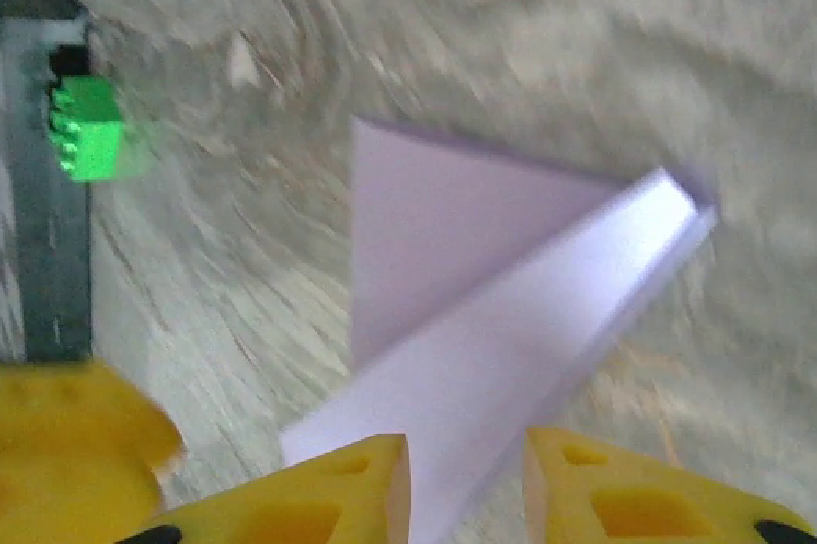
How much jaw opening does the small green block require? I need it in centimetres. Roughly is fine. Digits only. 4
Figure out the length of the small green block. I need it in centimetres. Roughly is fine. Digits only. 6
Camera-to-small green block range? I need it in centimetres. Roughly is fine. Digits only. 30
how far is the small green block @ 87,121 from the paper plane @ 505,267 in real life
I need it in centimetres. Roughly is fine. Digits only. 27
